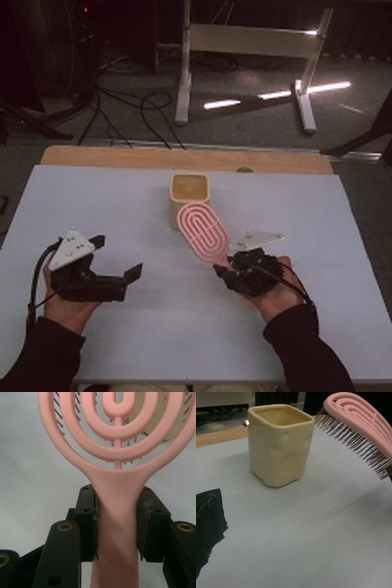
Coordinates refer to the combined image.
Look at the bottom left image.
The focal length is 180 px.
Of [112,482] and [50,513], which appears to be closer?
[112,482]

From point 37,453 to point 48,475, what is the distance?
3.7 cm

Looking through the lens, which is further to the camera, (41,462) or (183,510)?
(41,462)

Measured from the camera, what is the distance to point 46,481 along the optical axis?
202mm

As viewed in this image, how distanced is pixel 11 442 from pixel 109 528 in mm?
208

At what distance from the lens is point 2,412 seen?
0.255 m

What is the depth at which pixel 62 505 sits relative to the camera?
0.188 metres

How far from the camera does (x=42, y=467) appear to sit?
211 mm

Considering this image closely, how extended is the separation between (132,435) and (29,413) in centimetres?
23.7

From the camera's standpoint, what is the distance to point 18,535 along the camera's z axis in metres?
0.174

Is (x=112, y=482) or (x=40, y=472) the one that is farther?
(x=40, y=472)

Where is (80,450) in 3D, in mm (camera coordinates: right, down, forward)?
(-23, -51, 229)

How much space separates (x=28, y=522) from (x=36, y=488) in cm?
3.9

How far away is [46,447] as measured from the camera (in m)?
0.225

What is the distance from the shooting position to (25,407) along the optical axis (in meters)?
0.261

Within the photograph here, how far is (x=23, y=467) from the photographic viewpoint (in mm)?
212

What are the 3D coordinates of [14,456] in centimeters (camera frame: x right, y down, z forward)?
(-10.4, -4.2, 21.9)
